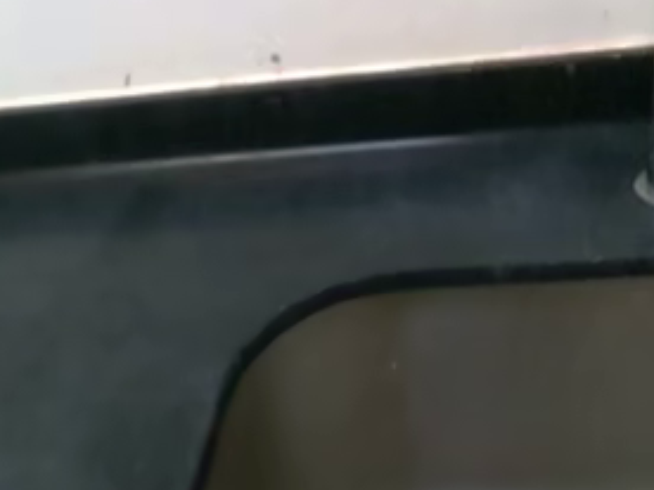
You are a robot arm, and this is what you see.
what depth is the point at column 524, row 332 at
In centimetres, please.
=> Approximately 39.6 centimetres.
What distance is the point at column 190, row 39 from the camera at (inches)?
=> The point at column 190, row 39 sits about 19.2 inches away.
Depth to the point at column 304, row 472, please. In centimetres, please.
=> Somewhere near 39.4 centimetres.
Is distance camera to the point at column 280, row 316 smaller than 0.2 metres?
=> No
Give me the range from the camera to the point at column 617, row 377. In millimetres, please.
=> About 406 millimetres from the camera.
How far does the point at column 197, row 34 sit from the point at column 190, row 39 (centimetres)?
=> Roughly 0.6 centimetres.
